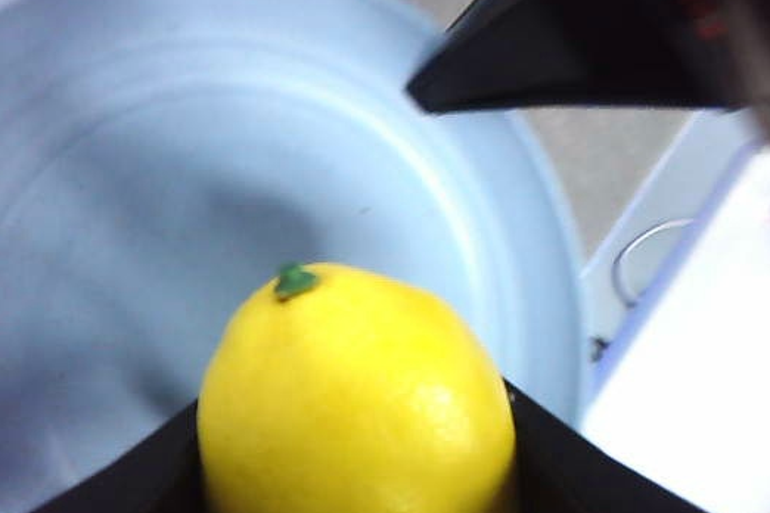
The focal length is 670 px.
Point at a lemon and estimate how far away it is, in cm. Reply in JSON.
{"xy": [356, 432], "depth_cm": 9.1}
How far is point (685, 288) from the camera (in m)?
0.363
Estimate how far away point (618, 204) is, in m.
0.364
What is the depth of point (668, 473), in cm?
34.6
